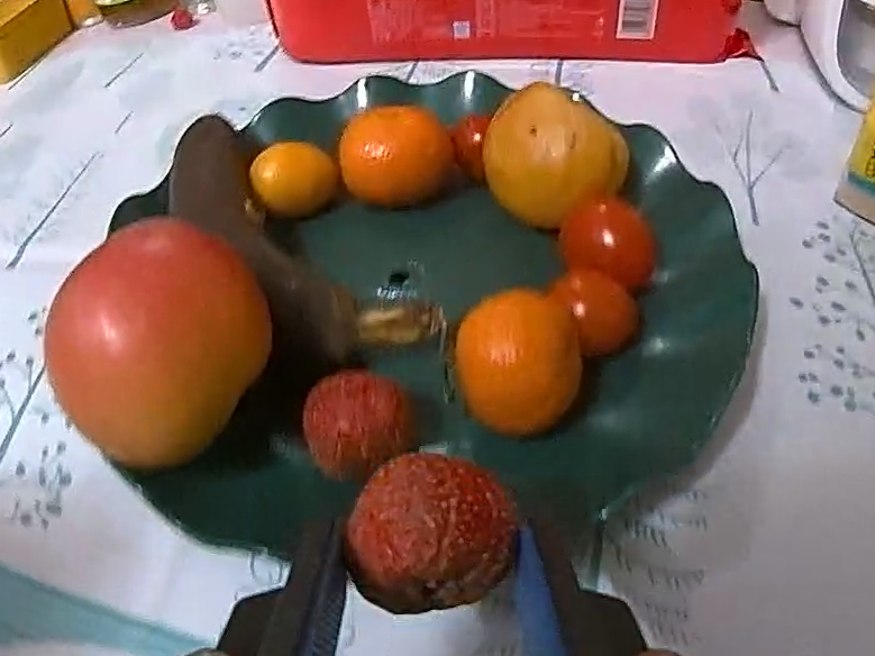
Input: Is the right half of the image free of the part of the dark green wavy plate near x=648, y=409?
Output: no
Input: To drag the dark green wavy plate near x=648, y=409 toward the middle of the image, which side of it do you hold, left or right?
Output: left
